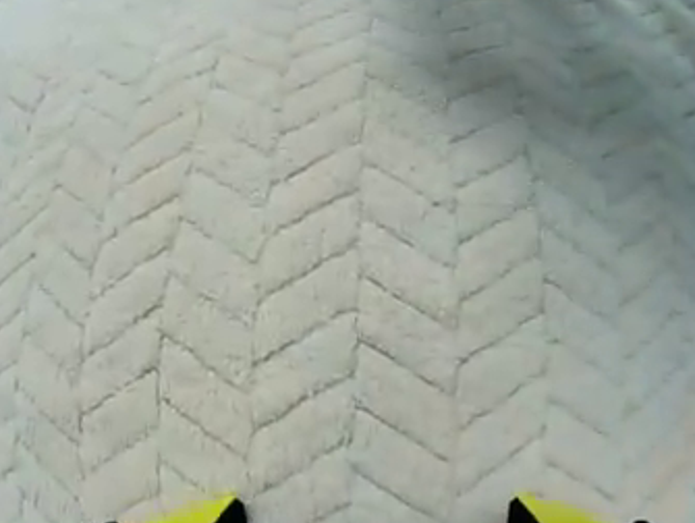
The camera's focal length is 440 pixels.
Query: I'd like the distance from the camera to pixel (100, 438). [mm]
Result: 100
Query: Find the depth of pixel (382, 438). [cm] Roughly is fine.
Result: 10
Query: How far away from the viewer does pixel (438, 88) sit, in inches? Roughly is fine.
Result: 5
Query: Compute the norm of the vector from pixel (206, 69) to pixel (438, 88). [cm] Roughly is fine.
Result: 8
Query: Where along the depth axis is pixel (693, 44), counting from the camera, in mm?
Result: 156
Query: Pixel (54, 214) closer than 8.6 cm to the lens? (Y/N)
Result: N
